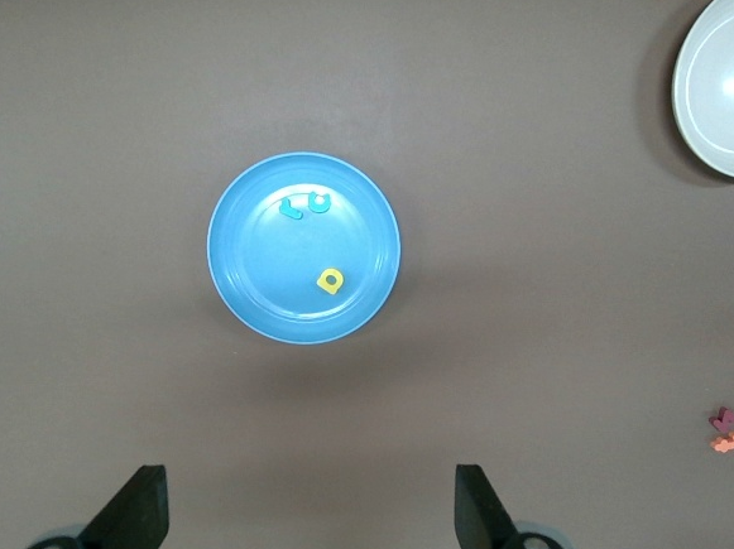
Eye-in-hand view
From the tips of the fingers, how far is it to the blue plate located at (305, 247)? (in inches) 14.5
